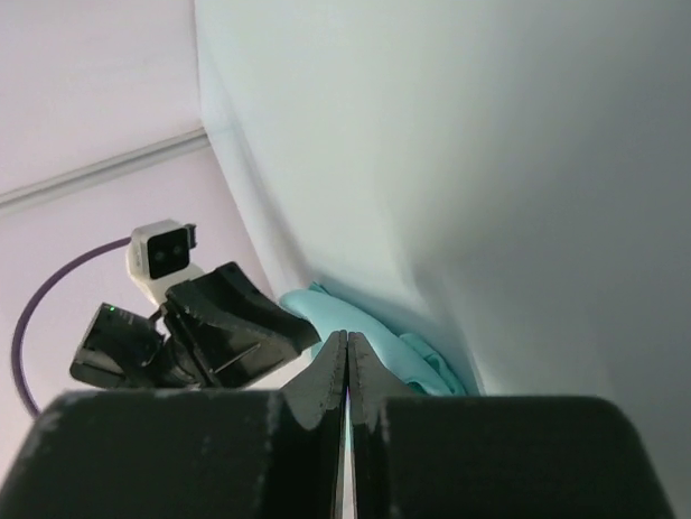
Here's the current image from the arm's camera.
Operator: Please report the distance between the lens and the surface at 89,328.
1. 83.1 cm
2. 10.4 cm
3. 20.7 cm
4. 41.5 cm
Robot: 4
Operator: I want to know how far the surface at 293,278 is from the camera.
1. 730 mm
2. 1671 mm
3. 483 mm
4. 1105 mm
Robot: 3
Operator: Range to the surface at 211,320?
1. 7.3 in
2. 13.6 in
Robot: 2
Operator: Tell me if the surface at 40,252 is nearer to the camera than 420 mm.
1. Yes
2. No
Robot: 2
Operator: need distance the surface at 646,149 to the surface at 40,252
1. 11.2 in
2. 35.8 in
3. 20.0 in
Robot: 2
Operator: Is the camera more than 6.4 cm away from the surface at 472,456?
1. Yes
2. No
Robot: 2
